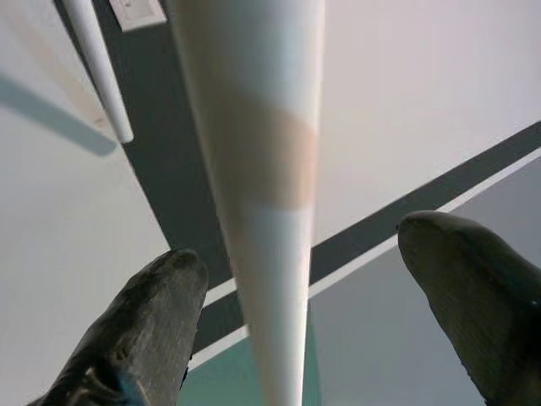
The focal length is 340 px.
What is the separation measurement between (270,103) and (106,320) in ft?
0.178

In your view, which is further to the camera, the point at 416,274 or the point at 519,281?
the point at 416,274

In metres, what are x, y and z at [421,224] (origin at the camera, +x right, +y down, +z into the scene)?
(0.041, 0.007, 0.093)

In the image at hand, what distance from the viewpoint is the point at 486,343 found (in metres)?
0.064

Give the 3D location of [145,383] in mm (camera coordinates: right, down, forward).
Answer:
(-24, 36, 66)

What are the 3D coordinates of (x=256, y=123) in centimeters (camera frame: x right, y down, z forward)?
(-0.3, -1.7, 7.7)

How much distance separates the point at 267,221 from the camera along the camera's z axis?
0.299 ft

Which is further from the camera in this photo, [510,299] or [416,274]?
[416,274]

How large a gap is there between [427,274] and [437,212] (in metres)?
0.024

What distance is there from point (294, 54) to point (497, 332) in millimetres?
67

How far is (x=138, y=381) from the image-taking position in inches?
2.50

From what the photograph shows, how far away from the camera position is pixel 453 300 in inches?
2.84

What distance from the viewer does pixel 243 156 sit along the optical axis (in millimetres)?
81

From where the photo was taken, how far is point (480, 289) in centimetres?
6.5

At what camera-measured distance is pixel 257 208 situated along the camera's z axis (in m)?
0.089

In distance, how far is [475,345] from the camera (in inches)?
2.66

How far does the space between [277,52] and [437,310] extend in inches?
2.81

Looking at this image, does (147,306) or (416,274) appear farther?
(416,274)

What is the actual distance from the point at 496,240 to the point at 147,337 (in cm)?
7.2

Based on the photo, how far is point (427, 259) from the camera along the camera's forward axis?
0.280 feet
